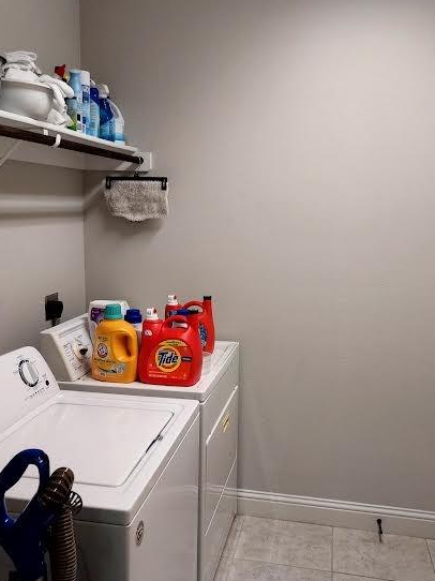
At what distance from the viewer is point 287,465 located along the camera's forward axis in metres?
2.57

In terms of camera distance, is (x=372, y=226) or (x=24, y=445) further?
(x=372, y=226)

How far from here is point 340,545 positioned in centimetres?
241

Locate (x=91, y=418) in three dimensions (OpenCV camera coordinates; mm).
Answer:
(-366, 372, 1627)

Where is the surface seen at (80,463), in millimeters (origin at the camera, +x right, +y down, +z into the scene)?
(-327, 415, 1343)

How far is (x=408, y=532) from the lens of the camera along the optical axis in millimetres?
2478

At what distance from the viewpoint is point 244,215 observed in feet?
8.04

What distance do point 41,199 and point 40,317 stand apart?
0.47 m

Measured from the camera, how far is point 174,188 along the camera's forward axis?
2.50 m

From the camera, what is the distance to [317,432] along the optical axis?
252 centimetres

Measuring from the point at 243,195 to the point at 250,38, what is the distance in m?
0.67

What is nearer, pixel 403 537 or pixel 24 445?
pixel 24 445

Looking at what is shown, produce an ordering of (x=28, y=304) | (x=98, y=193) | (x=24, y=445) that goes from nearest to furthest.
1. (x=24, y=445)
2. (x=28, y=304)
3. (x=98, y=193)

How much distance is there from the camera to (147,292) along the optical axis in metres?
2.59

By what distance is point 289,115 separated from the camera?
7.73 feet

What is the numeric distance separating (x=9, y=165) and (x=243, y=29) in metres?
1.15

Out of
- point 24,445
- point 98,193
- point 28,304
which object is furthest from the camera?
point 98,193

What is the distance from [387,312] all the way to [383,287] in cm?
11

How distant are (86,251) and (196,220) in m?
0.55

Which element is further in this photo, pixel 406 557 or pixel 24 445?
pixel 406 557

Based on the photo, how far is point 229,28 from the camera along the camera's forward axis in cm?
236

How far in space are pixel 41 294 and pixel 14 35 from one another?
0.95 m

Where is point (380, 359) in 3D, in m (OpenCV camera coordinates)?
(0.72, 0.31, 2.42)
